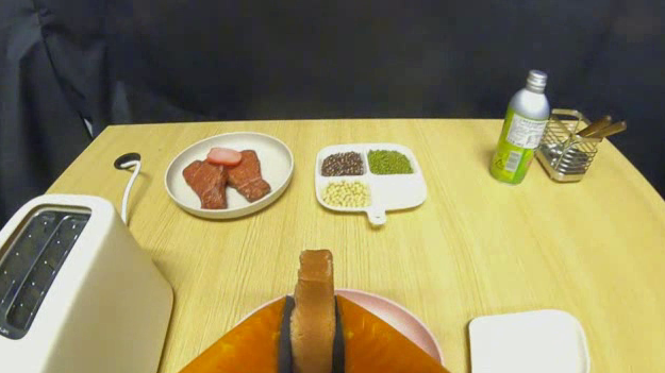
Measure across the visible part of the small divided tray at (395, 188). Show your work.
True size ≈ 16.0 cm
Opposite edges: (315, 184), (425, 184)
Apparent size = 425 − 315 = 110 px
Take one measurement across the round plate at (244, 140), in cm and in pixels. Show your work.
True size ≈ 20.4 cm
Opposite edges: (168, 193), (293, 157)
Apparent size = √((293 − 168)² + (193 − 157)²) = 130 px
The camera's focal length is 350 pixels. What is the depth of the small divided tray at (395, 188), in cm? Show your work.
Depth = focal length × true size ÷ apparent size = 350 × 16.0 ÷ 110 = 50.9 cm
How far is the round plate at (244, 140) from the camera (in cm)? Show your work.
Depth = focal length × true size ÷ apparent size = 350 × 20.4 ÷ 130 = 54.9 cm
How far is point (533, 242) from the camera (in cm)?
37.9
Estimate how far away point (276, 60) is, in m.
0.72
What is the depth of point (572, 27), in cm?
55.5
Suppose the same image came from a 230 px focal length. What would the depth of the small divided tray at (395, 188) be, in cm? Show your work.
Depth = focal length × true size ÷ apparent size = 230 × 16.0 ÷ 110 = 33.5 cm
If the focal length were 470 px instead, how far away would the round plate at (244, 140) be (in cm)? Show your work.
Depth = focal length × true size ÷ apparent size = 470 × 20.4 ÷ 130 = 73.8 cm
